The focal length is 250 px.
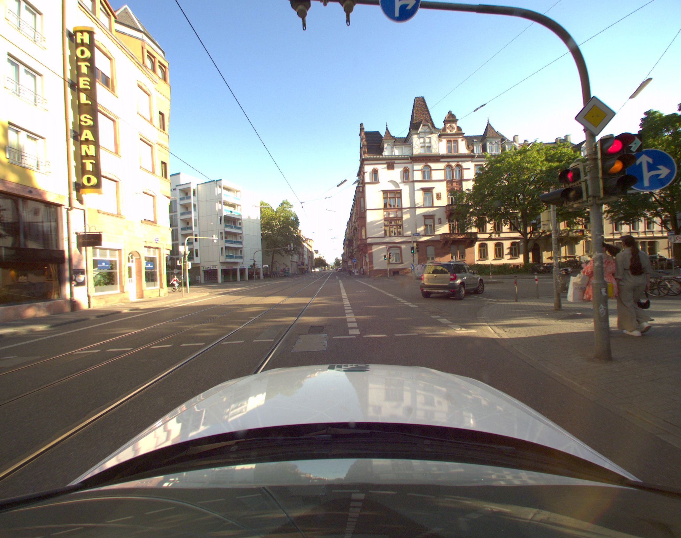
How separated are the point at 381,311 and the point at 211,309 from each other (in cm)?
756

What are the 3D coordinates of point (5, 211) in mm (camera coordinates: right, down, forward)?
(-13332, -2172, 9991)

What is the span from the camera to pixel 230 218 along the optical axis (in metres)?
48.8

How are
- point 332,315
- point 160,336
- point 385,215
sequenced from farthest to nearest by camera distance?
1. point 385,215
2. point 332,315
3. point 160,336

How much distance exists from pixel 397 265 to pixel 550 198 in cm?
3289

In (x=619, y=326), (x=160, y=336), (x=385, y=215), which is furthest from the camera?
(x=385, y=215)

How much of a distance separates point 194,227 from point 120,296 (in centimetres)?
3590

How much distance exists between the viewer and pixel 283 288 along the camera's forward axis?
2216 centimetres

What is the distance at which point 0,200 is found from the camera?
990 cm

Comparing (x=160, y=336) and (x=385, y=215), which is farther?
(x=385, y=215)

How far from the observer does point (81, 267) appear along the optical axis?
1251 cm

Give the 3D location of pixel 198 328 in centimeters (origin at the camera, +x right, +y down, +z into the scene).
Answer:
(-416, 170, 721)

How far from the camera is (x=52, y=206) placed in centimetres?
1149

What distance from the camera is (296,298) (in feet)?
45.0

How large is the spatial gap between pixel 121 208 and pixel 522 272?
3427cm

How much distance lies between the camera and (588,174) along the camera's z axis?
3.80m

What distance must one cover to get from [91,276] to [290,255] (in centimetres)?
5877

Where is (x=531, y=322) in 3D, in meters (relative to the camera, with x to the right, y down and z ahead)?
(4.45, 1.30, 6.09)

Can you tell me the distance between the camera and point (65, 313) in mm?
11667

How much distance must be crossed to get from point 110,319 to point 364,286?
14.4 meters

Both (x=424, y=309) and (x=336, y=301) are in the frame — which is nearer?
(x=424, y=309)

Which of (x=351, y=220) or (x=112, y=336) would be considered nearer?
(x=112, y=336)

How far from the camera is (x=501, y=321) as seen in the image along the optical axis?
21.5ft
